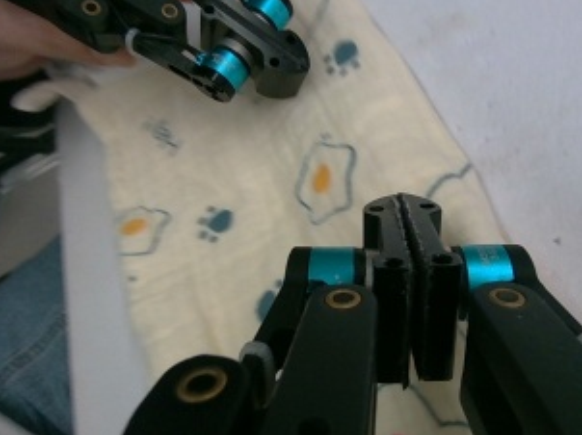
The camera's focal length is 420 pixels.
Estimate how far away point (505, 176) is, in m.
0.142
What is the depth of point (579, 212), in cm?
12.9
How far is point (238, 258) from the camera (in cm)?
16.2
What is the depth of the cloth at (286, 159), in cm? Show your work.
True size ≈ 14.9 cm
Edge pixels: (117, 232), (427, 99)
Size in pixels = √((427 - 117)² + (232 - 99)²) = 337 px
Distance from the camera = focal length · true size / size in pixels = 420 · 14.9 / 337 = 18.6 cm
